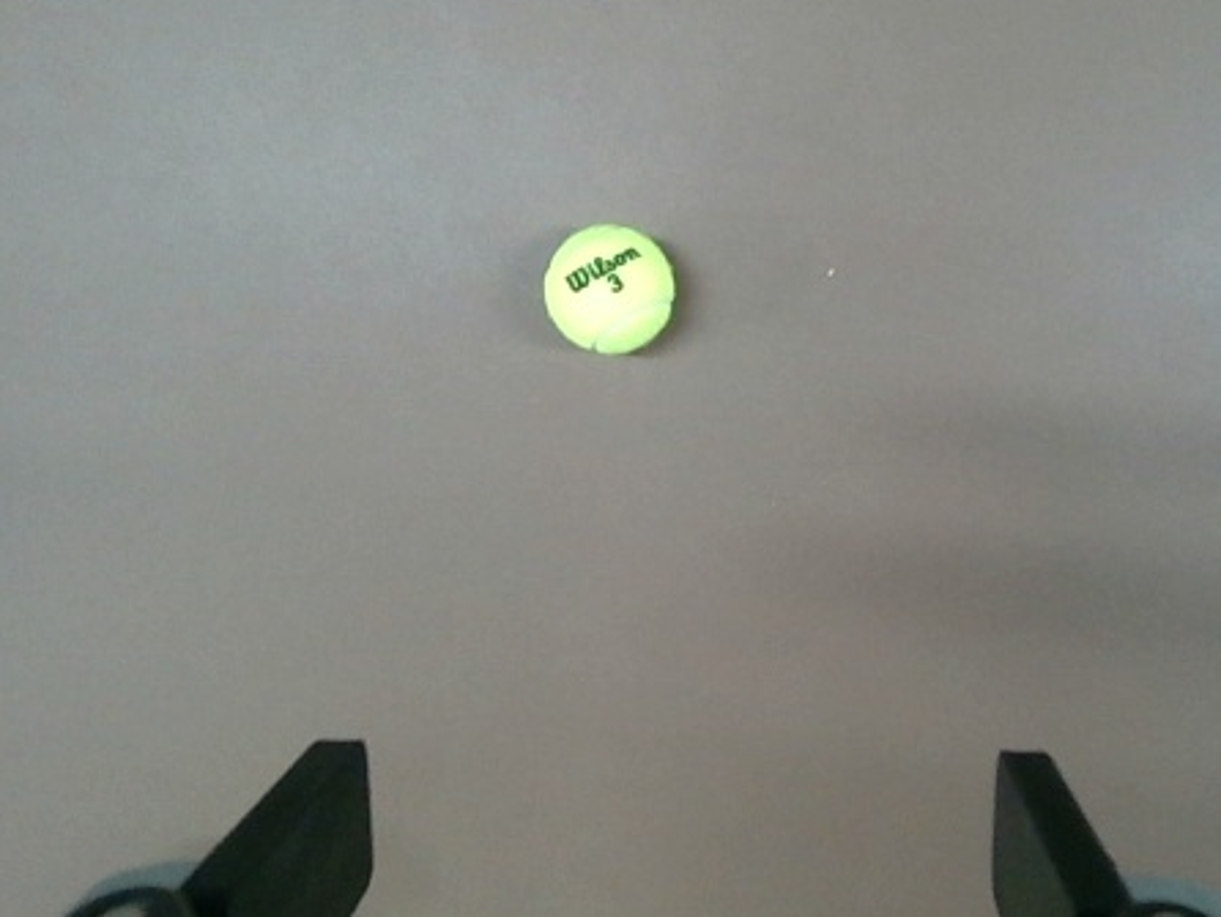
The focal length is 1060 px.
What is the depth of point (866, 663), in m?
0.635
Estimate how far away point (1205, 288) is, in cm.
61.1
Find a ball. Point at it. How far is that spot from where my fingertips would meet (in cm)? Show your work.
Where the fingertips would meet: pixel (683, 809), depth ~ 16.4 cm
Ball: pixel (611, 280), depth ~ 54.6 cm
Forward = object depth - fingertip depth = 54.6 - 16.4 = 38.2 cm
Right of the fingertips ~ -6.1 cm
Down from the fingertips ~ -12.8 cm
Straight-line distance = sqrt(forward**2 + right**2 + down**2) = sqrt(38.2**2 + (-6.1)**2 + (-12.8)**2) = 40.7 cm
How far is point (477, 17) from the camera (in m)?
0.590
